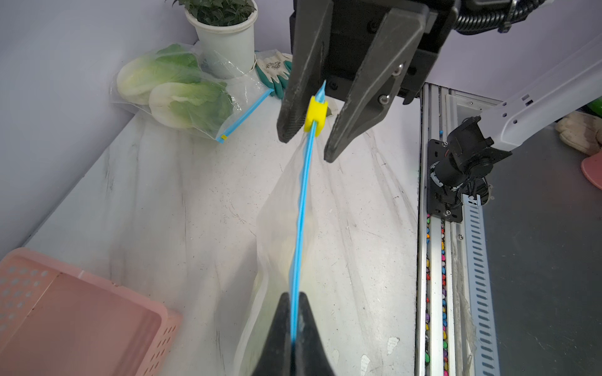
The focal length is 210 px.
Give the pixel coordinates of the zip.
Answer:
[301, 211]

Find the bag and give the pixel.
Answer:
[283,234]

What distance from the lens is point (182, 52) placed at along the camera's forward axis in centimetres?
48.3

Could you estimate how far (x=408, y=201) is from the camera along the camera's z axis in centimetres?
47.3

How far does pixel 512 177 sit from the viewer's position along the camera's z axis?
0.519 metres

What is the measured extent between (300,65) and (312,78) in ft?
0.041

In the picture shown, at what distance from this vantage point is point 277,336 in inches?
2.70

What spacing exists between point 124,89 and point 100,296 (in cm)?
40.2

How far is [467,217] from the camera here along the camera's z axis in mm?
465

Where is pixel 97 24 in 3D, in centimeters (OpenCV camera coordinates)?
(-39.9, -30.3, 42.1)

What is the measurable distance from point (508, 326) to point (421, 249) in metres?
0.174

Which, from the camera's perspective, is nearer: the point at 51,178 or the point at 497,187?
the point at 51,178

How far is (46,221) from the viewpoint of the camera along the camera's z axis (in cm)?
40.3

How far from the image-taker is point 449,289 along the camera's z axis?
1.306ft

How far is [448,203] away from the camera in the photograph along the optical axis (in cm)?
46.3

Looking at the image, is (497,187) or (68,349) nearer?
(68,349)

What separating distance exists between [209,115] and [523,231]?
2.319 ft

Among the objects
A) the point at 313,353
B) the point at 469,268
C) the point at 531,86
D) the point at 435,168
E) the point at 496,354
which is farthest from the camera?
the point at 435,168

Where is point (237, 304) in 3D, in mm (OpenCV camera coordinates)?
(-101, 192, 364)
